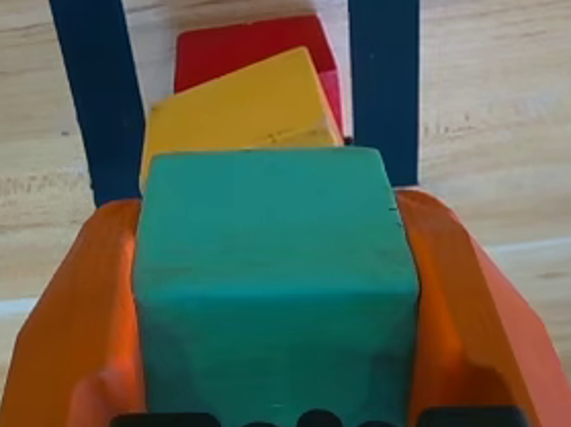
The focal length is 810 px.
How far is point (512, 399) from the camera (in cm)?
9.0
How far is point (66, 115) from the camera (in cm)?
24.0
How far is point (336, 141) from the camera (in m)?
0.157
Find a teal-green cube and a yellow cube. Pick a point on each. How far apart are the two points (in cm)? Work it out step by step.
Teal-green cube: pixel (273, 258), depth ≈ 11.4 cm
Yellow cube: pixel (269, 105), depth ≈ 16.9 cm
Gap in the image plane ≈ 2.7 cm
Depth gap = 16.9 − 11.4 = 5.5 cm
Distance = √(gap in the image plane² + depth gap²) = √(2.7² + 5.5²) = 6.1 cm
